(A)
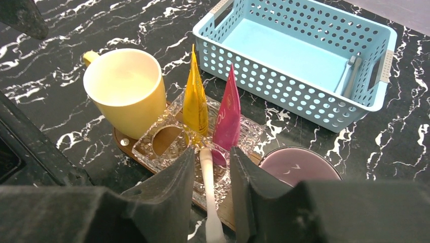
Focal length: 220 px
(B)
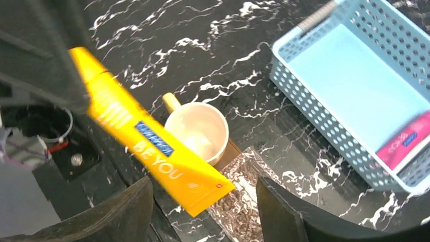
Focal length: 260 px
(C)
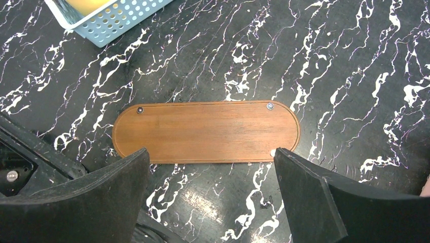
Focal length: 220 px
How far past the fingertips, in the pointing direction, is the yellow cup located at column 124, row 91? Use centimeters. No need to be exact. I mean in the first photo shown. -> The yellow cup located at column 124, row 91 is 11 cm ahead.
